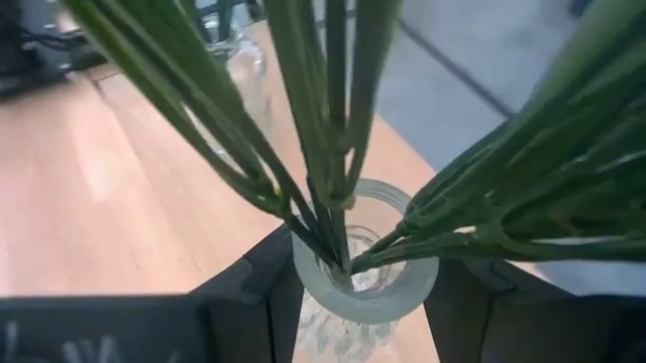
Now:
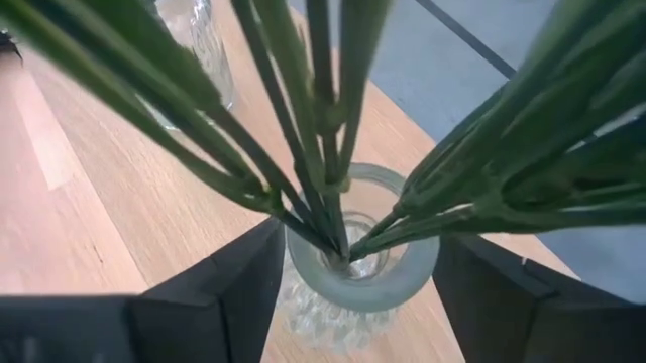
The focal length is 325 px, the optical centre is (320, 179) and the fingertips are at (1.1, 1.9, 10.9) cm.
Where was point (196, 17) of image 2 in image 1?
[254, 70]
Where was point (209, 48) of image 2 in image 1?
[260, 94]
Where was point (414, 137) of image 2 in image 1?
[417, 167]
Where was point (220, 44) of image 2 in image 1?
[268, 91]
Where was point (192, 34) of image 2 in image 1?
[250, 83]
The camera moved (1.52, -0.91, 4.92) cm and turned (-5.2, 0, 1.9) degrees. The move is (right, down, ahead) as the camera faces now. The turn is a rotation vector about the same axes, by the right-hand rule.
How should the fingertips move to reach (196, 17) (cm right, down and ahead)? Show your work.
Same point in image 1: (254, 70)
Lens distortion: small
Without the rotation = (254, 70) rotated by (5.2, 0, -1.9) degrees = (247, 38)
Disparity in x = 247 − 196 = 51 px
Pixels from centre = 247 − 320 = -73 px
Depth = (focal length × move right − pixels from centre × move ahead) ÷ disparity = (325 × 1.52 − (-73) × 4.92) ÷ 51 = (494 − (-359.16)) ÷ 51 = 853.16 ÷ 51 = 16.7 cm
Right of the camera = (x − centre x) × depth ÷ focal length = (196 − 320) × 16.7 ÷ 325 = -6.4 cm
Down from the camera = (y − centre y) × depth ÷ focal length = (17 − 179) × 16.7 ÷ 325 = -8.3 cm
From the fingertips = (right, down, depth) − fingertips = (-6.4, -8.3, 16.7) − (1.1, 1.9, 10.9) = (-7.5, -10.2, 5.8) cm
Between the fingers? no
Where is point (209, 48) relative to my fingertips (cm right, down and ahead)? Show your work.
Same point in image 1: (260, 94)
Lens distortion: small
Without the rotation = (260, 94) rotated by (5.2, 0, -1.9) degrees = (255, 64)
Disparity in x = 255 − 209 = 46 px
Pixels from centre = 255 − 320 = -65 px
Depth = (focal length × move right − pixels from centre × move ahead) ÷ disparity = (325 × 1.52 − (-65) × 4.92) ÷ 46 = (494 − (-319.8)) ÷ 46 = 813.8 ÷ 46 = 17.7 cm
Right of the camera = (x − centre x) × depth ÷ focal length = (209 − 320) × 17.7 ÷ 325 = -6.0 cm
Down from the camera = (y − centre y) × depth ÷ focal length = (48 − 179) × 17.7 ÷ 325 = -7.1 cm
From the fingertips = (right, down, depth) − fingertips = (-6.0, -7.1, 17.7) − (1.1, 1.9, 10.9) = (-7.1, -9.0, 6.8) cm
Between the fingers? no
